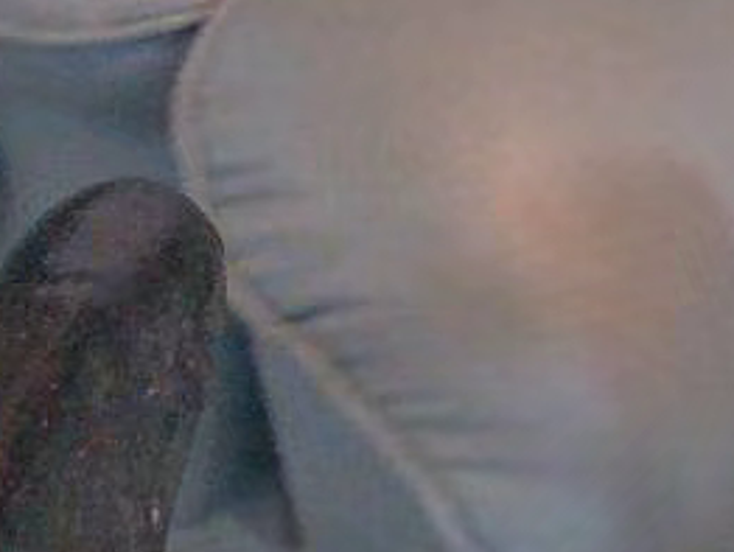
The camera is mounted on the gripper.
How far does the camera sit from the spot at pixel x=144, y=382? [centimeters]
It's about 8.6 cm away.
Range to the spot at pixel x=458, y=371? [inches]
It's about 13.1 in away.
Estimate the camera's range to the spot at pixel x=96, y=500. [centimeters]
Looks like 7.7 cm.
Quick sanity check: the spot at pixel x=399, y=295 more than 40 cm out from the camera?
No.
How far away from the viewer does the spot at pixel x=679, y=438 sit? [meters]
I'd estimate 0.325 m.
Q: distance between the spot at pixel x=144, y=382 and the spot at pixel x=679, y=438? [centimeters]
Straight line: 26.5 cm.
